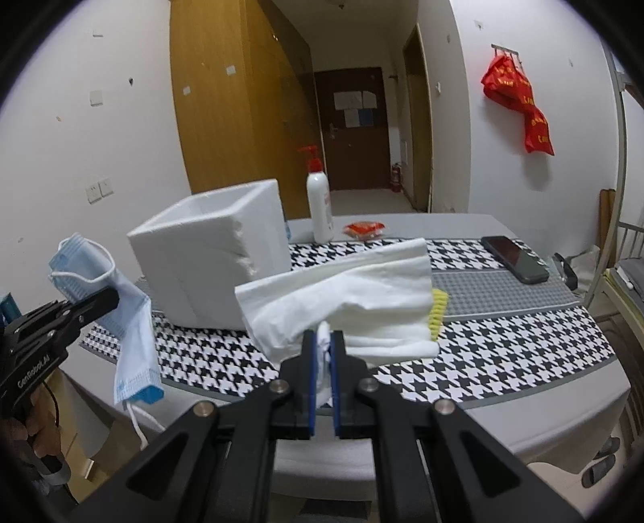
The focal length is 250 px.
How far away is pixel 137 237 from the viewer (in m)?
0.247

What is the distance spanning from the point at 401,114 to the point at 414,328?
3.544 metres

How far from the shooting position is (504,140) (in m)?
0.967

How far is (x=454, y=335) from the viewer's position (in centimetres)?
26.2

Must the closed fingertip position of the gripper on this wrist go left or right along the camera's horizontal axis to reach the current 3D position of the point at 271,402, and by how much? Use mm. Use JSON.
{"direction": "left", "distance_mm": 17}

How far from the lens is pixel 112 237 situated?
92.1 cm

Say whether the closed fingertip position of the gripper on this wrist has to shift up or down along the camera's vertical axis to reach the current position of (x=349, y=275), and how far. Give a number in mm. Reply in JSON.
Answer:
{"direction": "up", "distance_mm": 36}

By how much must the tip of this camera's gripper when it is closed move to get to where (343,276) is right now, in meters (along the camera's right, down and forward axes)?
(0.010, -0.035, 0.006)

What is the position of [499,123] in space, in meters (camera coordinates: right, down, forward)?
(0.998, -0.847, 0.922)

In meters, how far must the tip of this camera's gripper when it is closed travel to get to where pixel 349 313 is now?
0.021

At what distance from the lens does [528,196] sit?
1095 millimetres

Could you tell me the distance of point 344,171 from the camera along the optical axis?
3.737 metres

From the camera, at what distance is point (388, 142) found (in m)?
3.361

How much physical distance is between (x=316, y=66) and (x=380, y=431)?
4273 millimetres

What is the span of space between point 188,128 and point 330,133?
266.0 cm

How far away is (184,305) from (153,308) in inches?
6.17

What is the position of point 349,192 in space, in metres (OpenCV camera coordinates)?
(0.429, -1.287, 3.760)

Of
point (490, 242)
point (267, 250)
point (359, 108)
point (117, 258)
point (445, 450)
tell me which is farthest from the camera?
point (359, 108)

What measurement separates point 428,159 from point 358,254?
2.862 m

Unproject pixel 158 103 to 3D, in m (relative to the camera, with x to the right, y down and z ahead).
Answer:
(-1.075, -1.119, 1.047)

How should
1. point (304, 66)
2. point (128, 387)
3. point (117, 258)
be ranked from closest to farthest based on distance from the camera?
point (128, 387) → point (117, 258) → point (304, 66)

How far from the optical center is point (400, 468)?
0.043 metres

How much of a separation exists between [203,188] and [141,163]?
0.543 meters

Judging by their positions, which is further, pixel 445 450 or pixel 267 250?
pixel 267 250

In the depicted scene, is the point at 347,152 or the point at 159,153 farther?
the point at 347,152

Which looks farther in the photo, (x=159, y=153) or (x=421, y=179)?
(x=421, y=179)

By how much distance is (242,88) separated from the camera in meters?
1.135
